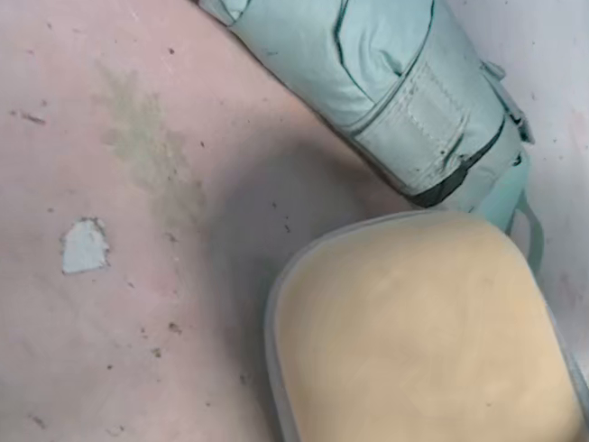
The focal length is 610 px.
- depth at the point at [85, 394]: 14.2cm
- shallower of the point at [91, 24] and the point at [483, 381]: the point at [483, 381]
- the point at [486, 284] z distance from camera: 14.7cm
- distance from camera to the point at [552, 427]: 13.7cm
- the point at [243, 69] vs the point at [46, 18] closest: the point at [46, 18]
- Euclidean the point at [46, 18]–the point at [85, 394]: 7.4cm
